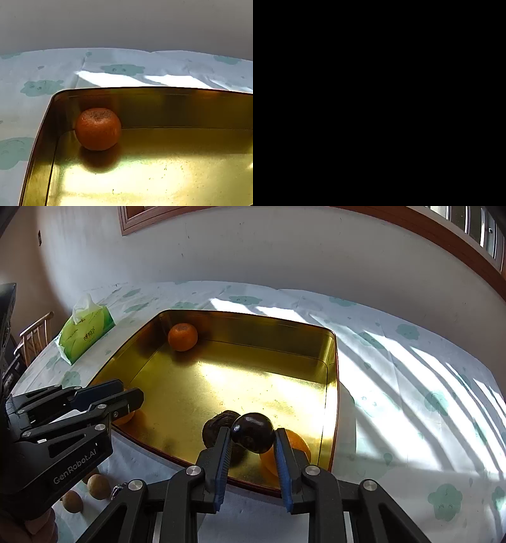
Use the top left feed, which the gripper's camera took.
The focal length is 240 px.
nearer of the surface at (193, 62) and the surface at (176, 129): The surface at (176, 129).
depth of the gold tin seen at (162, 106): 238mm.
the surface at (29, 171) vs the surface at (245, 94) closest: The surface at (29, 171).
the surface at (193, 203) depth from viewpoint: 175mm.
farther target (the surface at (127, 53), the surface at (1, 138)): The surface at (127, 53).
